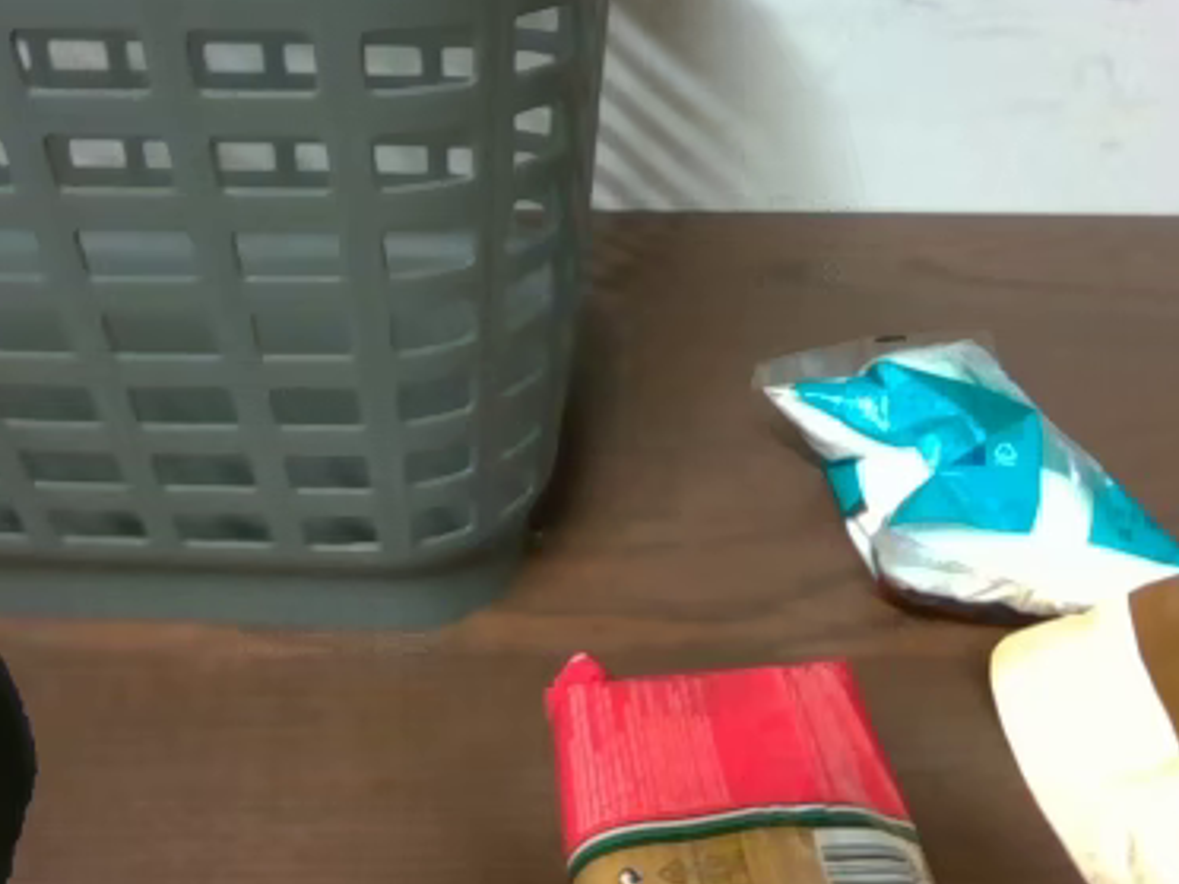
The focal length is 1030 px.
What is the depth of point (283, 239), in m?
0.237
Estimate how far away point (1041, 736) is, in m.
0.285
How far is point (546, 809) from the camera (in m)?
0.272
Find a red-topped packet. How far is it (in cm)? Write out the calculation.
Location: (730, 806)
Endpoints: (562, 792), (895, 792)
Apparent size = 895 − 562 = 333 px
Physical size ≈ 8.2 cm
Depth = focal length × physical size ÷ apparent size = 1030 × 8.2 ÷ 333 = 25.4 cm
